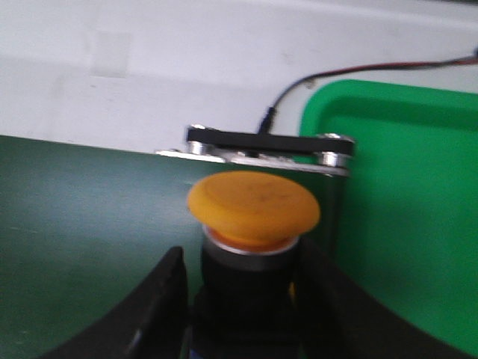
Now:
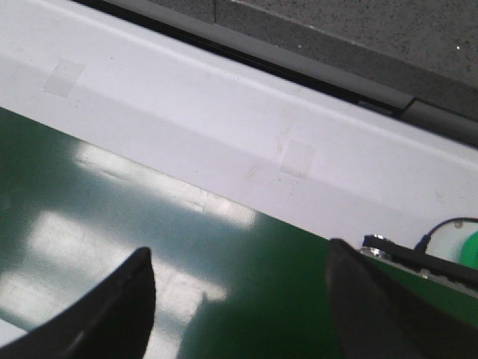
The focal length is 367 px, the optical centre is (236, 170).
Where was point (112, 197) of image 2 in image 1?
out of view
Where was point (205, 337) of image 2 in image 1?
out of view
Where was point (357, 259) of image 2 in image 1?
on the gripper
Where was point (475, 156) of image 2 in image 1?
out of view
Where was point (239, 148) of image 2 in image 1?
[36, 59]
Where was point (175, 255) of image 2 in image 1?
out of view
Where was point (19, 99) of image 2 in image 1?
out of view
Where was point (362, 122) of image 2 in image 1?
out of view
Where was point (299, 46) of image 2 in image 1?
out of view
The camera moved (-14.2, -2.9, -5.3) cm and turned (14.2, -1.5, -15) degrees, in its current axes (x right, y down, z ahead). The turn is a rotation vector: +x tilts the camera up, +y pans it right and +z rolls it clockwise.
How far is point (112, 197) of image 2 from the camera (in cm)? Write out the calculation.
Match in image 1: out of view, so can't triangulate
Depth by eye ≈ 29.2 cm
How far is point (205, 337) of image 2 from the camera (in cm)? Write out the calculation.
Match in image 1: out of view, so can't triangulate
Depth by eye ≈ 26.1 cm
